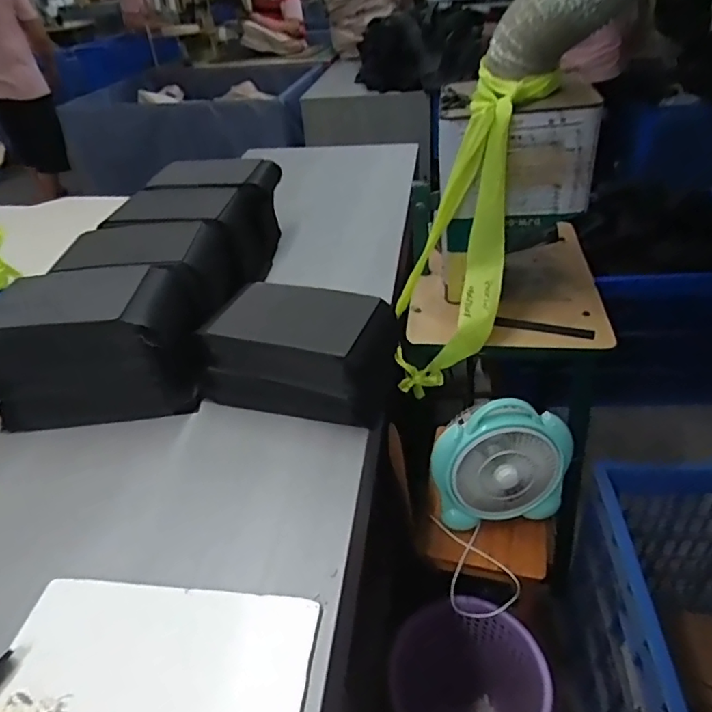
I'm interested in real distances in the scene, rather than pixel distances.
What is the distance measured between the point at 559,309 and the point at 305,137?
5.820 feet

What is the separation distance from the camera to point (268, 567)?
2.017 ft

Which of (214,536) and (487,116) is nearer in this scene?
(214,536)

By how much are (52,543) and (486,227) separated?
2.411ft

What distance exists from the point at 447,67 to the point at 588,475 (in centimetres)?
174.1

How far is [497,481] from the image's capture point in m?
0.899

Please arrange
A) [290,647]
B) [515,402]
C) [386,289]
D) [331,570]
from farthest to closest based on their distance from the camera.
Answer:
1. [386,289]
2. [515,402]
3. [331,570]
4. [290,647]

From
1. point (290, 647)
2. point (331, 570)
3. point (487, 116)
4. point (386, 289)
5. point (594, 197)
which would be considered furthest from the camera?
point (594, 197)

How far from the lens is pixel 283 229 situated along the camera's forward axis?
166.5 cm

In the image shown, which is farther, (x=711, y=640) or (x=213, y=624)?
(x=711, y=640)

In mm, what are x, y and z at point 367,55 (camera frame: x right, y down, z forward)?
(50, -1328, 2373)

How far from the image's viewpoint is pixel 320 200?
5.329ft

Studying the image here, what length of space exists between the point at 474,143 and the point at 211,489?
2.015 feet

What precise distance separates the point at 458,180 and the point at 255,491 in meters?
0.548

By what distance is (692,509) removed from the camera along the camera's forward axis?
1.030 metres

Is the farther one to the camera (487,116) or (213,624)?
(487,116)

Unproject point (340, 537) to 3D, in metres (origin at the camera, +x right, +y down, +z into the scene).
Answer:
(-0.018, 0.211, 0.625)

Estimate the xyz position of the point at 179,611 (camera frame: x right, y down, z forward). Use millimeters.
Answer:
(-187, 269, 567)

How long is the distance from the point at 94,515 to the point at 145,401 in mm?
173

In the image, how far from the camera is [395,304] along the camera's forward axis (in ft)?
3.225

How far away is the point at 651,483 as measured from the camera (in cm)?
103.9

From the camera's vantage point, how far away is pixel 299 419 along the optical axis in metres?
0.769

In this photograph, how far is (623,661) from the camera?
2.918 feet
